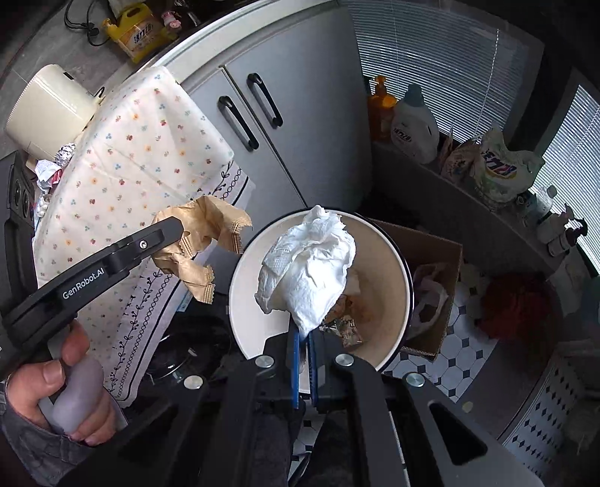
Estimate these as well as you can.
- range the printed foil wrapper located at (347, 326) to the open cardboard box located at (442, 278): 32.4 cm
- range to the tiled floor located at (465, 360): 71.2 cm
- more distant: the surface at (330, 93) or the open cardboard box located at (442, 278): The open cardboard box located at (442, 278)
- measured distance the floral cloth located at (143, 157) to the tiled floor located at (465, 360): 116.4 cm
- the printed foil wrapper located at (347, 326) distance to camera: 44.9 cm
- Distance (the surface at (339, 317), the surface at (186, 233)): 37.1 cm
